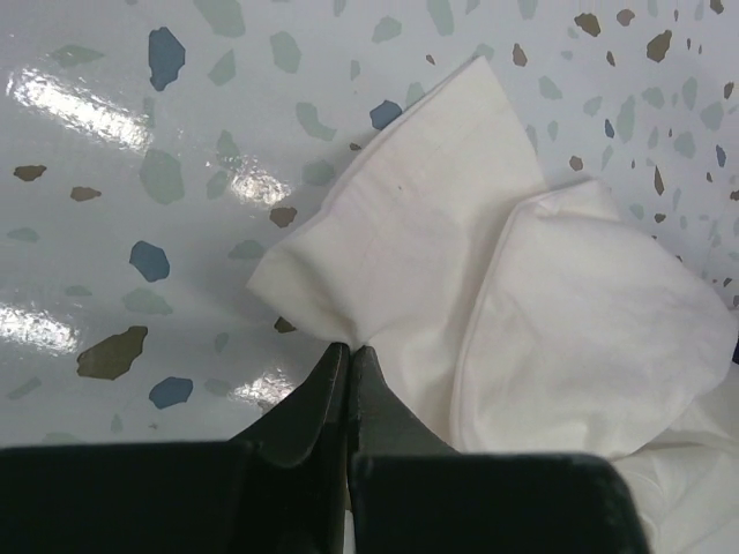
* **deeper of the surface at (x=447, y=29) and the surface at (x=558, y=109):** The surface at (x=558, y=109).
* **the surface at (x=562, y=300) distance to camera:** 21.5 centimeters.
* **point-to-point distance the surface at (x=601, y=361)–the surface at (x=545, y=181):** 9.6 centimeters.
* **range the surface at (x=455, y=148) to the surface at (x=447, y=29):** 5.4 centimeters.
